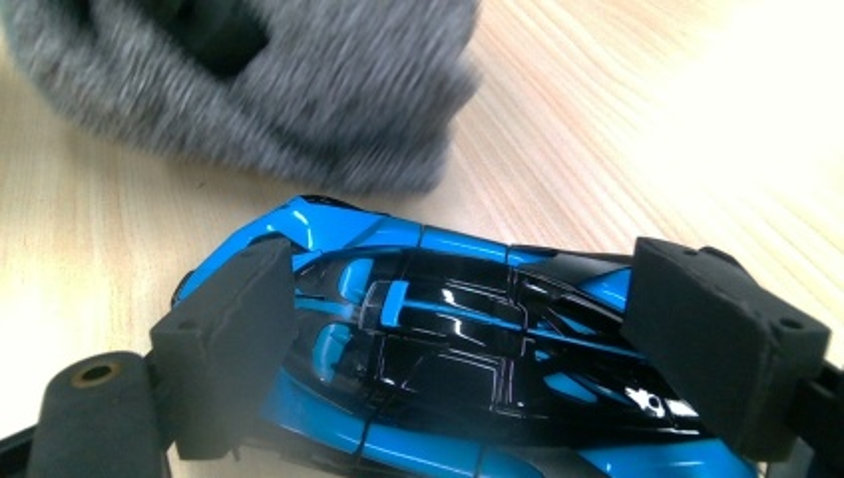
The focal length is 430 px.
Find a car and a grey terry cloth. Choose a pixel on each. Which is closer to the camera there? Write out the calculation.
Car: pixel (464, 371), depth ≈ 8.4 cm
Grey terry cloth: pixel (329, 116), depth ≈ 11.8 cm
Comparison: 8.4 < 11.8
Closer: car
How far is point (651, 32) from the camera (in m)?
0.230
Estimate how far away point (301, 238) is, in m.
0.102
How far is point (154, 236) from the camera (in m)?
0.149
